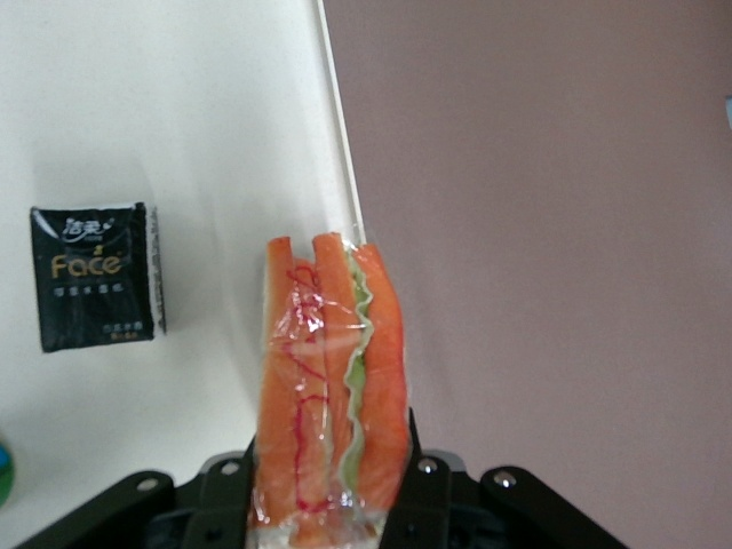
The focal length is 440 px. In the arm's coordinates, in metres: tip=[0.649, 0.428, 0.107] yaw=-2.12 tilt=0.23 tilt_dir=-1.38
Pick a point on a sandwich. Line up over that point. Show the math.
Sandwich: at (332, 388)
Spot straight below the gripper: (343, 426)
Error right in the image ≈ -0.006 m
Error up in the image ≈ 0.022 m
Image right, in the arm's axes = (cos(yaw), sin(yaw)) = (cos(-2.12), sin(-2.12)) = (-0.522, -0.853)
Image up, in the arm's axes = (-sin(yaw), cos(yaw)) = (0.853, -0.522)
Move = error right × image right + error up × image up = -0.006 × (-0.522, -0.853) + 0.022 × (0.853, -0.522) = (0.022, -0.006) m
New position = tip + move = (0.649, 0.428) + (0.022, -0.006) = (0.671, 0.422) m
Length of the move = √(0.022² + (-0.006)²) = 0.023 m
Lined up before moving (within 0.02 m)? 0.023 ≥ 0.02, so no
